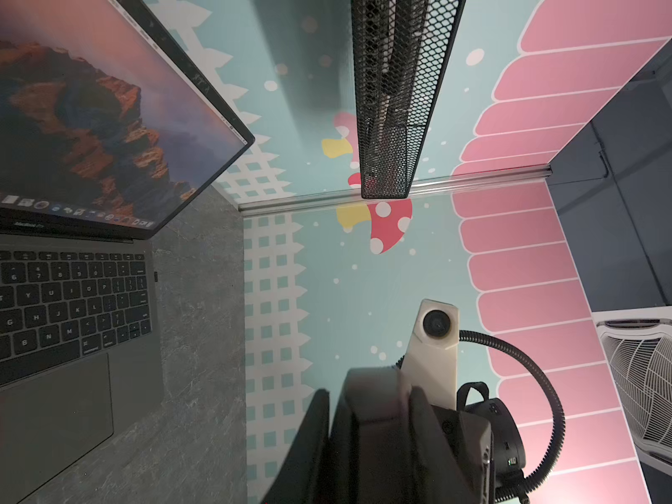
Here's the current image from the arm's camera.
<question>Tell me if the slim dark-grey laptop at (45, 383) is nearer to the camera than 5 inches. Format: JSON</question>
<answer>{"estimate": false}</answer>
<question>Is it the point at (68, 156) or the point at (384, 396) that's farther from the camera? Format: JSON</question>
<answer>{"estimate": "point at (68, 156)"}</answer>
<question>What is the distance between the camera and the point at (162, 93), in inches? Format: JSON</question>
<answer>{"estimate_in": 10.5}</answer>
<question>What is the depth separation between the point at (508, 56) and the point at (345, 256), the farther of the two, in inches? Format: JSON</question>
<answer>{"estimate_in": 14.4}</answer>
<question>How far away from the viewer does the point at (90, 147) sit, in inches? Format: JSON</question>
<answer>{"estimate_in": 10.4}</answer>
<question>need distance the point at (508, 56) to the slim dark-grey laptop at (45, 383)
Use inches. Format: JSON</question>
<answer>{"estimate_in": 29.2}</answer>
